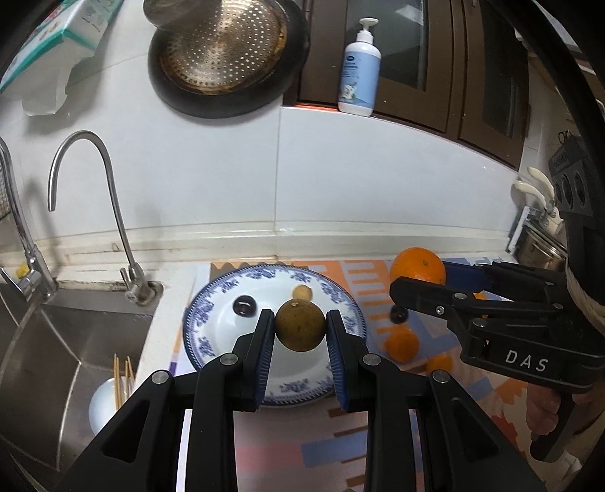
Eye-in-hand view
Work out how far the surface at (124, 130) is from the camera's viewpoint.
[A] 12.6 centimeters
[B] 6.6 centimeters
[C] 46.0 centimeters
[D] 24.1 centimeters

D

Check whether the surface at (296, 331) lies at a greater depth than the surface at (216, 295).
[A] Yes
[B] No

B

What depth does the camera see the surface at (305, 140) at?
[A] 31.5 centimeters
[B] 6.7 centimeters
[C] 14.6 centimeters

A

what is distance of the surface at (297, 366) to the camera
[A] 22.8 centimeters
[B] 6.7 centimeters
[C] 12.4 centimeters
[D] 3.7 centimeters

A

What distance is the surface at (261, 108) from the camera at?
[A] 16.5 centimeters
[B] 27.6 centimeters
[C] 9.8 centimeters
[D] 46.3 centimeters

B

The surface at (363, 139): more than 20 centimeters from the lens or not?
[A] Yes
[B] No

A

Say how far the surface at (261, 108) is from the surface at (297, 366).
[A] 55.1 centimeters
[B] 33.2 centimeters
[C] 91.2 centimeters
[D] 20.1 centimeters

B

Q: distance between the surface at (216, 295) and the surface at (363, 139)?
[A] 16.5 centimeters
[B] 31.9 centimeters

B

